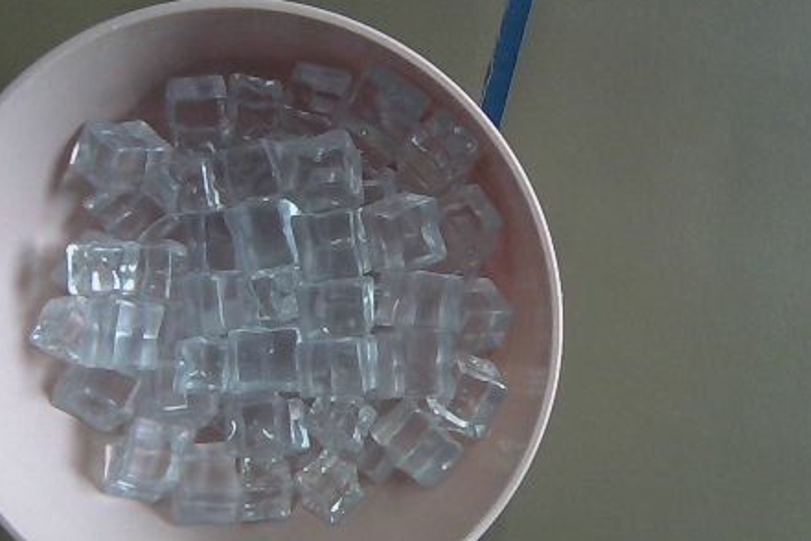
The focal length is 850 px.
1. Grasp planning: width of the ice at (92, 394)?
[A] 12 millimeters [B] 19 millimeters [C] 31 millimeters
C
